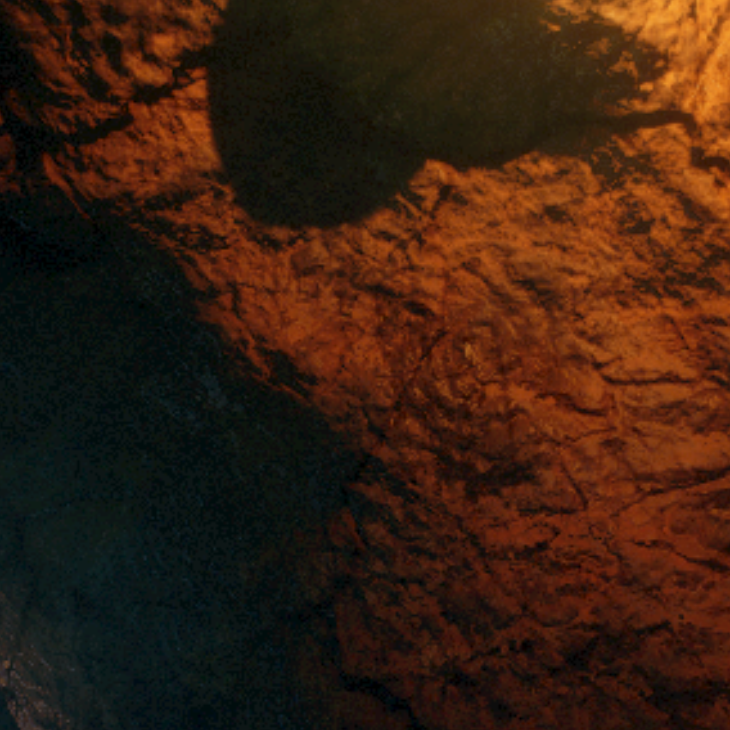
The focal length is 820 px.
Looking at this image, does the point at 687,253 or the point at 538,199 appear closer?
the point at 687,253

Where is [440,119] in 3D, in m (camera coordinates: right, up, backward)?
(0.40, 1.19, -4.30)

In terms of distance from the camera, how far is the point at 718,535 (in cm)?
389

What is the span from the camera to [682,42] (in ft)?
12.1

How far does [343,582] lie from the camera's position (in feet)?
15.8

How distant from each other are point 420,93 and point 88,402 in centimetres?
310

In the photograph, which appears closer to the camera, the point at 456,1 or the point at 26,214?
the point at 456,1

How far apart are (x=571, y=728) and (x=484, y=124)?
303 cm

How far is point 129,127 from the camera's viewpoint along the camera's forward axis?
4.20 metres

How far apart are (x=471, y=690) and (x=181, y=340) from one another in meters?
2.68

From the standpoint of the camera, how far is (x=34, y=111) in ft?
13.6

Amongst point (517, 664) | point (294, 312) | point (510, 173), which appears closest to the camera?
point (517, 664)

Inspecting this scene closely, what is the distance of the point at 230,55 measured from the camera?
4.18m

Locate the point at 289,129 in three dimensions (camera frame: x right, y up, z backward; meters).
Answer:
(-0.37, 1.18, -4.50)

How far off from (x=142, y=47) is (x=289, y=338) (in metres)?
1.54

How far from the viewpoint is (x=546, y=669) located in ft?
13.2

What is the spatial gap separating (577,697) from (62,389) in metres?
3.86

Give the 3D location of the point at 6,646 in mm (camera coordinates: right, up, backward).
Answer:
(-2890, -2307, -6627)

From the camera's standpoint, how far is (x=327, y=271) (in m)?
4.78

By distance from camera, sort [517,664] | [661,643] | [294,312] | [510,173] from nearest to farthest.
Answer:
[661,643], [517,664], [510,173], [294,312]

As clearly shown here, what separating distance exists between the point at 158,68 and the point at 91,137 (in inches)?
17.8

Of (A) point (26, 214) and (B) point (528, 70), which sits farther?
(A) point (26, 214)

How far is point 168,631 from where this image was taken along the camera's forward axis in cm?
600
